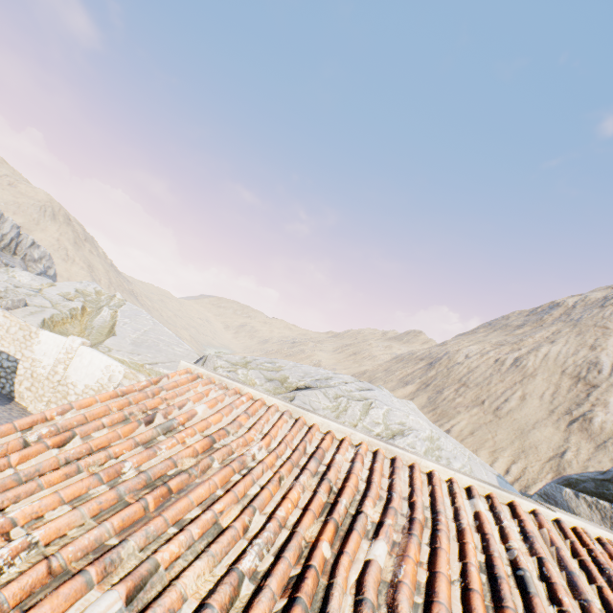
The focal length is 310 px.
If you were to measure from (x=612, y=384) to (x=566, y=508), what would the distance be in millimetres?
32570

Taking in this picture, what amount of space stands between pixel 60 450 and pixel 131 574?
1.20 m

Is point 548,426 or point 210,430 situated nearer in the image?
point 210,430

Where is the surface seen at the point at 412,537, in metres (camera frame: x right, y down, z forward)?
(0.75, 1.64, 2.17)

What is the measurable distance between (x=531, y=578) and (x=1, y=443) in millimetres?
3720

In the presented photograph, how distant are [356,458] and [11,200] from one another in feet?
313

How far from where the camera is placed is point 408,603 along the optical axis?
1714mm

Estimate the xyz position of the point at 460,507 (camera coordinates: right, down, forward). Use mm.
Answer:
(1338, 1747, 2668)

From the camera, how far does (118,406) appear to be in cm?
288

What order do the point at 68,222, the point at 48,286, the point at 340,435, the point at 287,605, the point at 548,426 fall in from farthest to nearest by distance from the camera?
1. the point at 68,222
2. the point at 548,426
3. the point at 48,286
4. the point at 340,435
5. the point at 287,605

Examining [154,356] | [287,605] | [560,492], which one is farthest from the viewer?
[154,356]

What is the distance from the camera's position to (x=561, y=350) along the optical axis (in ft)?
141

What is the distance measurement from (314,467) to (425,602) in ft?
3.84

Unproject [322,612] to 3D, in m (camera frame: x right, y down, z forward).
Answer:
(0.08, 1.56, 1.56)

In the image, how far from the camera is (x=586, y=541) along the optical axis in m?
2.63

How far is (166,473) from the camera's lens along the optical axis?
7.32 feet

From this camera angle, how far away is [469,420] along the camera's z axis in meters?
34.6

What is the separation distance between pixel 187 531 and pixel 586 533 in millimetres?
3405

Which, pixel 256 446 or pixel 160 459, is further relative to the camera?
pixel 256 446

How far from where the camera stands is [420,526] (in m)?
2.33

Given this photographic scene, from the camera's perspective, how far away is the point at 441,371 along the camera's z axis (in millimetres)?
49500

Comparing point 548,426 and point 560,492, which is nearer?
point 560,492

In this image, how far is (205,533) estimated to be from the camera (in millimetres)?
1848
